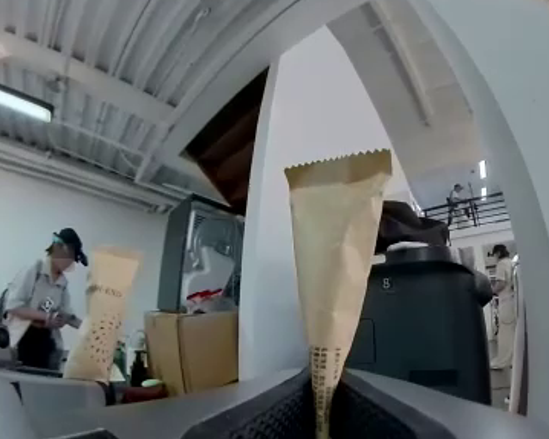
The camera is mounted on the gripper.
Input: checking depth order, the toothbrush packet at <332, 266> or point <402, 49> nearer the camera? Answer in a sentence.
Output: Of the toothbrush packet at <332, 266> and point <402, 49>, the camera is closer to the toothbrush packet at <332, 266>.
Input: What's the distance from my viewpoint to point <146, 326> (cm)? Answer in a sentence.
Output: In this image, the depth of point <146, 326> is roughly 100 cm.
Input: Point <402, 101> and the toothbrush packet at <332, 266>: distance (cm)? Answer in a sentence.
Output: Point <402, 101> and the toothbrush packet at <332, 266> sit about 607 cm from each other.
Input: How long would a straight line from point <402, 49> to point <295, 120> be (cm)? Answer in a sentence.
Output: Point <295, 120> lies at a distance from point <402, 49> of about 446 cm.
Input: Range to point <295, 120> (cm)? Answer in a sentence.
Output: The z-distance from the camera to point <295, 120> is 123 cm.
